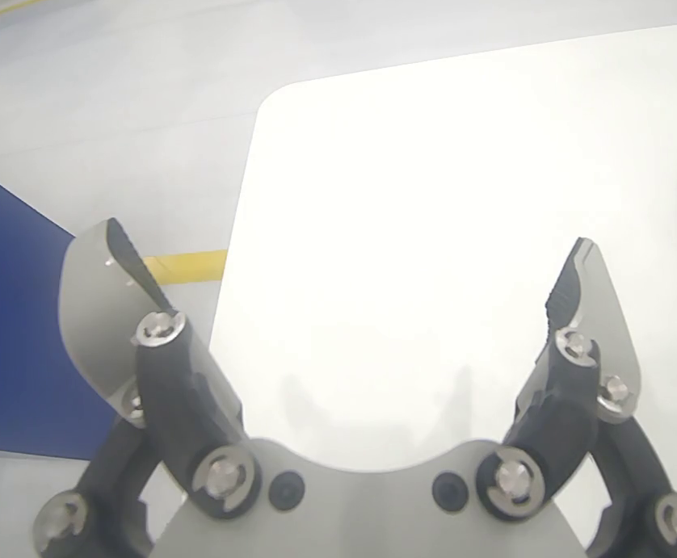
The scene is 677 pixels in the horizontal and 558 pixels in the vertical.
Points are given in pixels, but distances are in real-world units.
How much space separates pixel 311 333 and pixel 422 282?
0.104 metres

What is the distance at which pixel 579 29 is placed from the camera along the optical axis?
135.1cm

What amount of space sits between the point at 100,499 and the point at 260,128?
45.2cm

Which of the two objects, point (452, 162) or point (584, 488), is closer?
point (584, 488)

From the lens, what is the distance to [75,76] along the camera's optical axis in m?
1.960

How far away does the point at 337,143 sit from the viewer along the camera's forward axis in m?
0.427

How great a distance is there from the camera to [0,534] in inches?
44.29

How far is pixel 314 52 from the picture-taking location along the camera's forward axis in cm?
161.4

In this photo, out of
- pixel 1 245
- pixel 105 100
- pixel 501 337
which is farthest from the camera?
pixel 105 100

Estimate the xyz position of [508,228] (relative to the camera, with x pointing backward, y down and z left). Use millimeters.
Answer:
(-332, -44, -152)

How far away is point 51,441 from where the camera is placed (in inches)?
31.53

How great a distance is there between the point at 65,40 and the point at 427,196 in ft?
9.361

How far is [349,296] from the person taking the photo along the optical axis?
1.124 feet

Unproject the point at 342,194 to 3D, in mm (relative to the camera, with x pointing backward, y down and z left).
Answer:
(-394, -87, -4)

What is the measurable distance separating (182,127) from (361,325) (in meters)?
1.568

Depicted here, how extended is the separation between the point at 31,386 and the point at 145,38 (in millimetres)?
2028

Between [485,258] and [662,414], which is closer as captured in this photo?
[662,414]

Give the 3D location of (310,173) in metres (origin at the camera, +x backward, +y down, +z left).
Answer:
(-0.417, -0.115, 0.031)

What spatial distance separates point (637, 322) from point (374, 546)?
30.3 cm

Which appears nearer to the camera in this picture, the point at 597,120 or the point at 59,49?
the point at 597,120

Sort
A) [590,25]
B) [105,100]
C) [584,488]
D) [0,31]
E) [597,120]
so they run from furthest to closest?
[0,31] → [105,100] → [590,25] → [597,120] → [584,488]

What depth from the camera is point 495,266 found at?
0.320m

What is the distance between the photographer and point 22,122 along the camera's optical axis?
6.152 ft
